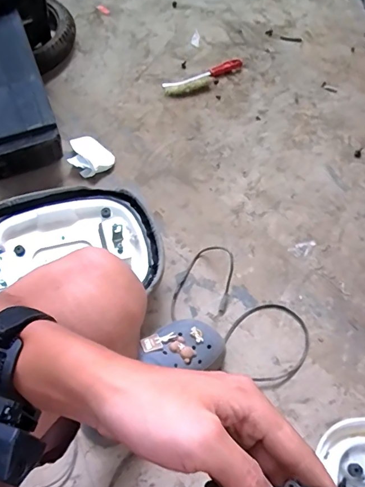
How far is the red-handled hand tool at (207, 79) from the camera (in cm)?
107.8
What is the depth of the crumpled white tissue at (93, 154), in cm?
95.5
